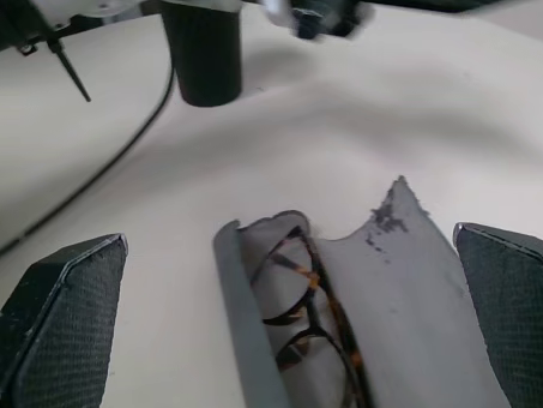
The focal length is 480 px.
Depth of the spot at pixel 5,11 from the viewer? approx. 22.8 cm
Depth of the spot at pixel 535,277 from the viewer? approx. 7.6 cm
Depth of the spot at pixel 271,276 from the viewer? approx. 27.1 cm
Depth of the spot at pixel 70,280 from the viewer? approx. 7.1 cm
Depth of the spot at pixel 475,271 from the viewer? approx. 9.6 cm
